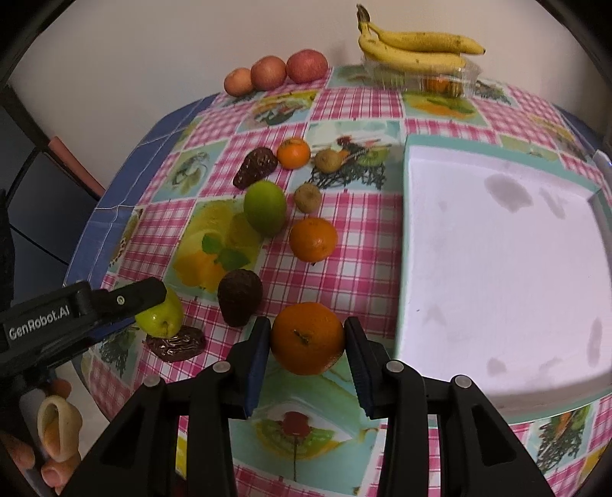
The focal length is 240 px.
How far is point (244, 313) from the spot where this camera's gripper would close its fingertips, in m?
0.060

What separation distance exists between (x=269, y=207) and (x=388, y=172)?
4.74 inches

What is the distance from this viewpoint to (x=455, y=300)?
0.464 feet

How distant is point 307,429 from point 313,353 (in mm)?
79

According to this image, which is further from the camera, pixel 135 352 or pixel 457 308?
pixel 135 352

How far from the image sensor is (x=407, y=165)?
176 mm

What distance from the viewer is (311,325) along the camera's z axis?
0.355ft

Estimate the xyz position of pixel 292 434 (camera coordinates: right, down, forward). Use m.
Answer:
(-0.009, 0.121, 0.133)

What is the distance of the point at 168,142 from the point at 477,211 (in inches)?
22.23

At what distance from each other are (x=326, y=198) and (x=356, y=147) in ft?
0.260

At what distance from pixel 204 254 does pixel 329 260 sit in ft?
0.424

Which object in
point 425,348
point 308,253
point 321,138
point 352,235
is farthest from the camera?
point 321,138

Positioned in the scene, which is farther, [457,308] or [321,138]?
[321,138]

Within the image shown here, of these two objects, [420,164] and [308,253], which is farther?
[420,164]

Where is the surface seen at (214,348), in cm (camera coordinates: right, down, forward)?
(-7.7, 7.2, 17.9)

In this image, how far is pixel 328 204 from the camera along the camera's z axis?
21.0 centimetres

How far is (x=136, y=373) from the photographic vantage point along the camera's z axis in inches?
7.37

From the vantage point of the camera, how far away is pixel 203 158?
313 millimetres

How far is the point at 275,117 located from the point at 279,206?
0.200 metres

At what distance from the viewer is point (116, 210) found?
35.7 centimetres

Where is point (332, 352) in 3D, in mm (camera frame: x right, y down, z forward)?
(13, 43, 106)

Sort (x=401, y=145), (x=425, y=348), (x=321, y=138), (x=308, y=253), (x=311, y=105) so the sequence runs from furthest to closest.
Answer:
(x=311, y=105), (x=321, y=138), (x=401, y=145), (x=308, y=253), (x=425, y=348)

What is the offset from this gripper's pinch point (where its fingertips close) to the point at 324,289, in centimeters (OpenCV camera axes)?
(1.4, -1.6, 4.7)

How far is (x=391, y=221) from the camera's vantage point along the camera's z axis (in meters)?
0.185

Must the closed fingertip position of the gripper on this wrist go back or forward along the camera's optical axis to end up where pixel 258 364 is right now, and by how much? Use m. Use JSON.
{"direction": "back", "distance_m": 0.041}

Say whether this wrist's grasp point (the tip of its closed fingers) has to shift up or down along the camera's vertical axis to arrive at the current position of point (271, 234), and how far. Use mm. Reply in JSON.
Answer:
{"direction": "up", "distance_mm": 61}

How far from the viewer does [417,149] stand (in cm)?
19.2
